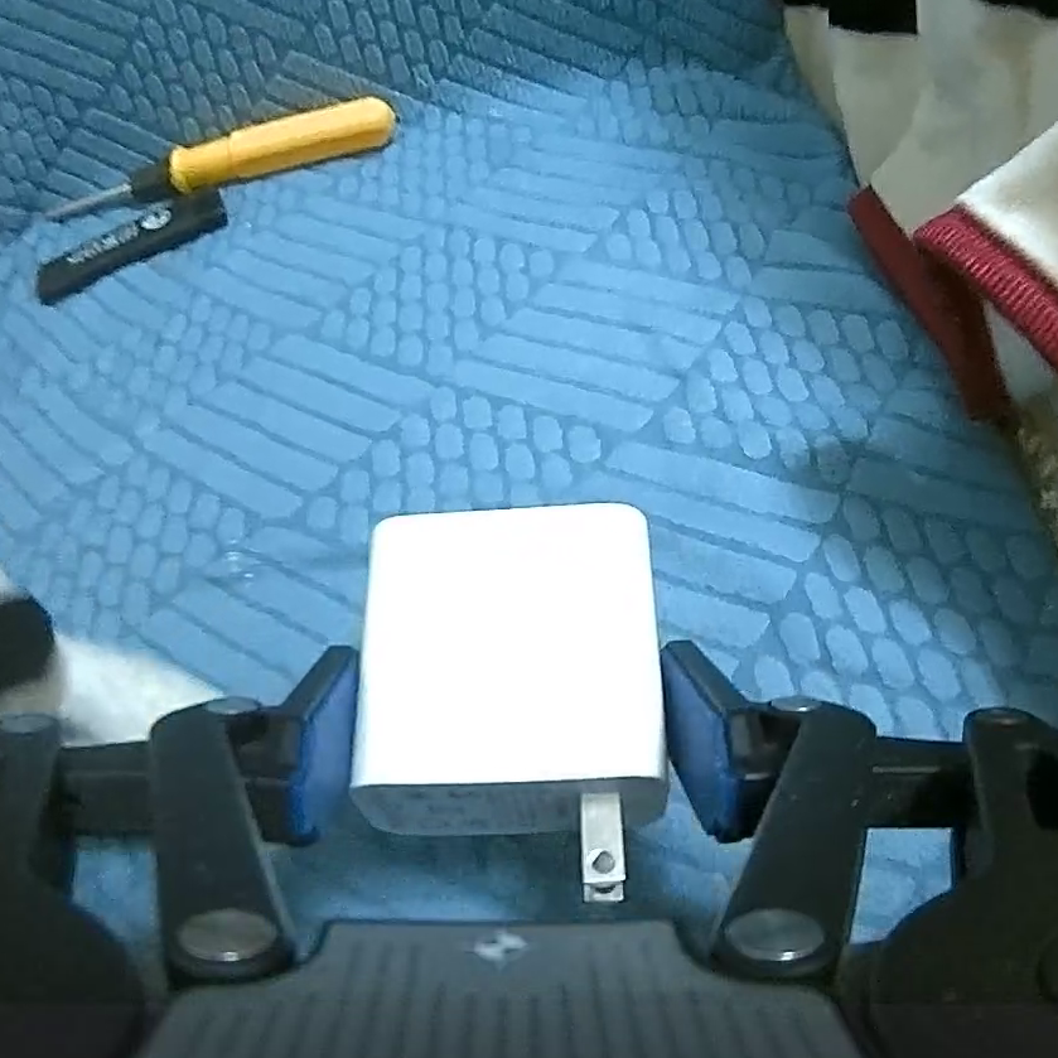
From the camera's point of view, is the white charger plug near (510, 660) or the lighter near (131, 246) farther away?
the lighter
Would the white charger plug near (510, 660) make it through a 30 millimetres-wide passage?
no
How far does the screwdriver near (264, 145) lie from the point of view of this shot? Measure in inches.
13.9 inches
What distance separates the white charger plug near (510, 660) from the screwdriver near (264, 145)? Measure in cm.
28.3 centimetres
